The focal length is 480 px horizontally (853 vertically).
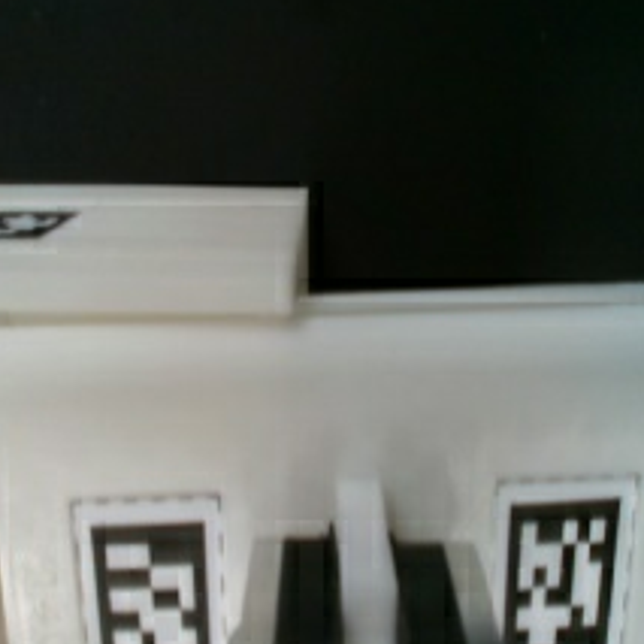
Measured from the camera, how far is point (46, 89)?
130 mm

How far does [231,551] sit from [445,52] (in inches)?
3.57

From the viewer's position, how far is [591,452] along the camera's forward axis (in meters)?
0.11

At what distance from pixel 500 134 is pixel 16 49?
13.1 centimetres

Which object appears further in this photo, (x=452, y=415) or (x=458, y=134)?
(x=458, y=134)

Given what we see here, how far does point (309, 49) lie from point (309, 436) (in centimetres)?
5.9

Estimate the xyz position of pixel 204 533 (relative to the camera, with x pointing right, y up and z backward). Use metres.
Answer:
(-0.027, -0.028, -0.112)

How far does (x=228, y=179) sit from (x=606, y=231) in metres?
0.11

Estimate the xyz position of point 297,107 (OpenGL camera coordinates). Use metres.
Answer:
(-0.007, 0.033, -0.130)

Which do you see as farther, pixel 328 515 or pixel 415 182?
pixel 415 182

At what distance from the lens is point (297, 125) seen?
13.1 cm

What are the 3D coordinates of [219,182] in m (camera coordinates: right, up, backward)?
(-0.029, 0.022, -0.134)

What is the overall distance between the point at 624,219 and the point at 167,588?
0.436 ft

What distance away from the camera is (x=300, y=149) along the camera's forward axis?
0.13 meters

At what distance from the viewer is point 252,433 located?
108mm

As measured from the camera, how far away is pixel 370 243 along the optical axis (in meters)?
0.14

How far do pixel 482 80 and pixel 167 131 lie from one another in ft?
0.28

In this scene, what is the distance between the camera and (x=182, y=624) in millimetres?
116

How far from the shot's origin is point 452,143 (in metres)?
0.13

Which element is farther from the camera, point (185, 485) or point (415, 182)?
point (415, 182)

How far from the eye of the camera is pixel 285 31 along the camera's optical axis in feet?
0.42
